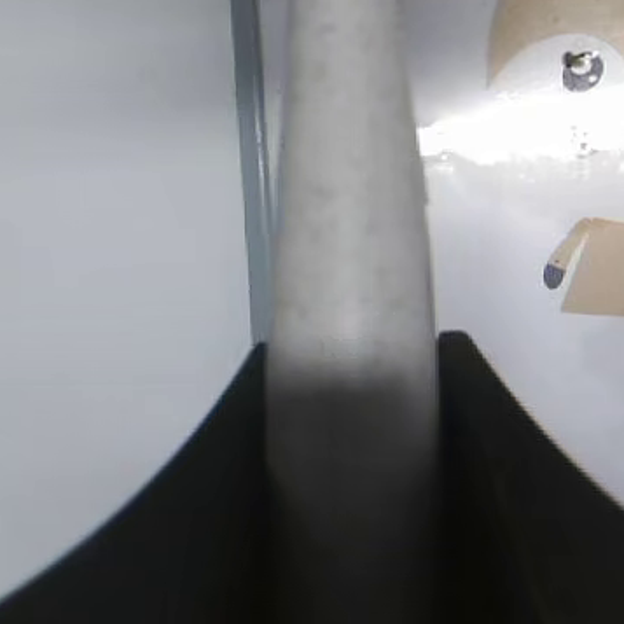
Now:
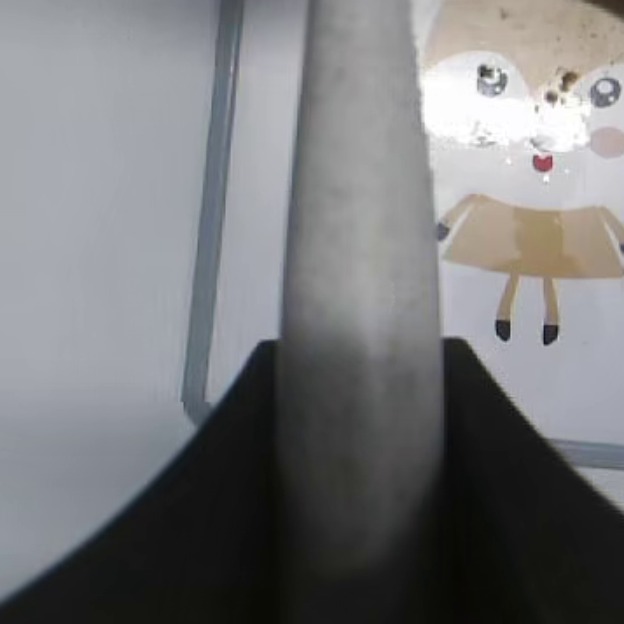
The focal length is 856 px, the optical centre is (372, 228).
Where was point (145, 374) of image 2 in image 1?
hidden
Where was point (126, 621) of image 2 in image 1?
on the gripper
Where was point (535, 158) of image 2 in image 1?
out of view
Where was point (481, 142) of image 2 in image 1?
[584, 151]
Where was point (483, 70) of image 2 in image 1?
[569, 59]
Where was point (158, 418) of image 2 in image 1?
hidden
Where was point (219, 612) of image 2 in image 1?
on the gripper
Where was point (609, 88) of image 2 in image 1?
out of view
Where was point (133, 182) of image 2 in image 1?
[173, 282]
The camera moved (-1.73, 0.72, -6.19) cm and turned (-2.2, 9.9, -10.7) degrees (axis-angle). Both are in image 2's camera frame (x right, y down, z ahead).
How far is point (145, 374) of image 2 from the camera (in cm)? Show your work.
Match in image 1: hidden, so can't triangulate
Depth: about 29.3 cm
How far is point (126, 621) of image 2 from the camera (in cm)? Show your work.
Match in image 1: it moves with the camera, so can't triangulate
Depth: about 6.1 cm
